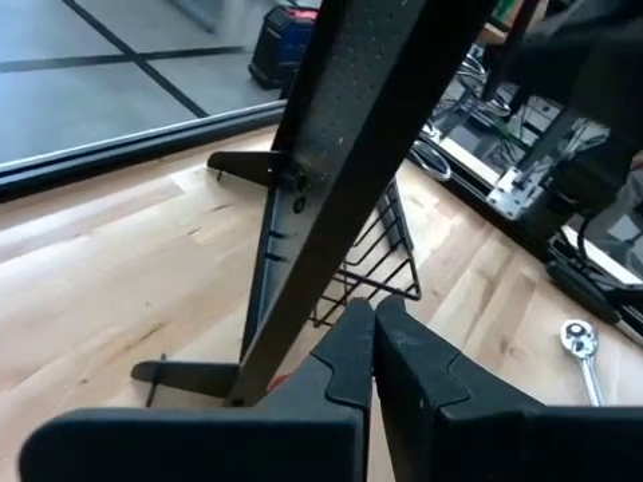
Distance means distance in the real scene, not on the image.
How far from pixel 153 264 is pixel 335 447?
35.9cm

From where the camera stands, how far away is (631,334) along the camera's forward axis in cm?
57.6

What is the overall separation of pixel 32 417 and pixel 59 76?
1.958 meters

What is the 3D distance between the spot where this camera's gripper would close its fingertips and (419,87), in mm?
74

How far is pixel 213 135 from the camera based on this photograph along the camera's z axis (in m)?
0.511

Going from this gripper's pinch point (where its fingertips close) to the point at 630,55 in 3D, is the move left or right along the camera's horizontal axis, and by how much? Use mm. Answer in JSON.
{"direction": "right", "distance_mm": 105}

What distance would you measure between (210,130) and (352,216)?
38.6 cm

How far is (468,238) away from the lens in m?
0.590

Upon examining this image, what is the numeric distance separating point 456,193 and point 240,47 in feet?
7.888

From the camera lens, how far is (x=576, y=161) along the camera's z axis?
54.0 centimetres

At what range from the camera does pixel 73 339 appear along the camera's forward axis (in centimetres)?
29.8

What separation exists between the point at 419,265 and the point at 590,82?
34.8 cm

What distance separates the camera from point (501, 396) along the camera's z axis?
2.32 inches

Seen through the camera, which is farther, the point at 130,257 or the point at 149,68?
the point at 149,68

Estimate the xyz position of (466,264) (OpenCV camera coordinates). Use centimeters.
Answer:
(18.5, 3.0, 54.7)

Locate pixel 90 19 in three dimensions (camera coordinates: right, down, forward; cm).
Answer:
(-116.6, -112.1, 222.1)

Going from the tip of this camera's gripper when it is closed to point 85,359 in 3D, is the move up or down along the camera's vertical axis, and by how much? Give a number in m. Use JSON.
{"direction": "down", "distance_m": 0.059}

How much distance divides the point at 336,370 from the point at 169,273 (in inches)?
12.74

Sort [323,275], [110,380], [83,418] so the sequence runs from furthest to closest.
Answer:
1. [110,380]
2. [323,275]
3. [83,418]

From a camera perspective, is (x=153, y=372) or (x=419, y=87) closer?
(x=419, y=87)

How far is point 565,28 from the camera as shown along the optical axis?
0.166 m

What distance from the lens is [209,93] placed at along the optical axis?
7.088 feet

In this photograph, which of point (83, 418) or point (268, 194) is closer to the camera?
point (83, 418)

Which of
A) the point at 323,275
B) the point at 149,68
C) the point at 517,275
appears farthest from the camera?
the point at 149,68

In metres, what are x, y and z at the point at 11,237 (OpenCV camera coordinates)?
(-0.234, -0.002, 0.333)

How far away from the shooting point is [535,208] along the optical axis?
61.5cm

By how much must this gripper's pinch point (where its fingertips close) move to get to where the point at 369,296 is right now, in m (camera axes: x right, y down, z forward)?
(0.035, 0.036, 0.329)
